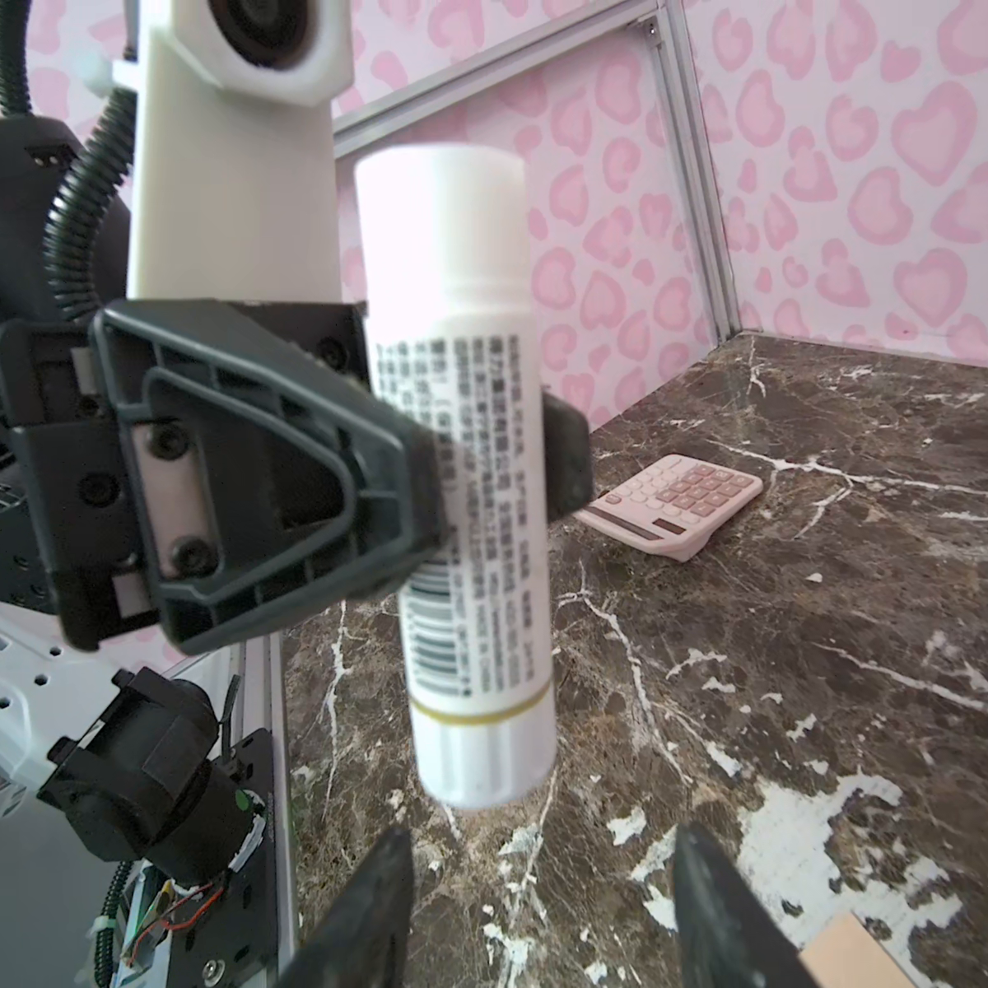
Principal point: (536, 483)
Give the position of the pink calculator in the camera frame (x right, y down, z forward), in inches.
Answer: 4.5, 0.5, 19.6
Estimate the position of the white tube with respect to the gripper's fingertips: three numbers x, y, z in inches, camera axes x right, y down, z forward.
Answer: -0.4, -3.4, -1.0
